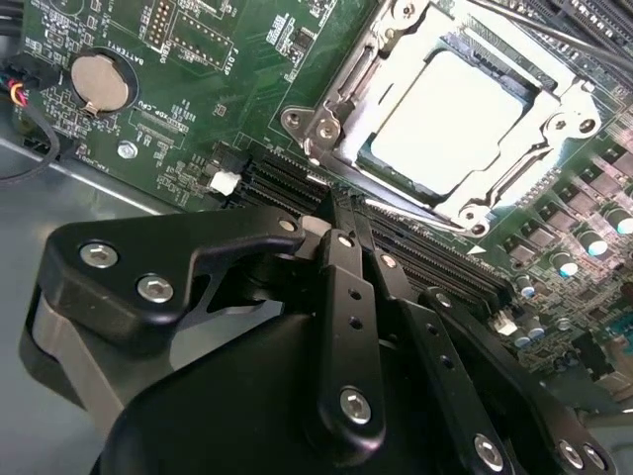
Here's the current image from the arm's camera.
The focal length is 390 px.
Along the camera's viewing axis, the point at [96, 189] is 0.161 metres out.
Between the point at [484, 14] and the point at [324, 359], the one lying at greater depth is the point at [484, 14].
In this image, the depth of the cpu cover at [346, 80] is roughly 0.134 metres.
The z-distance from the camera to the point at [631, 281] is 0.187 metres.
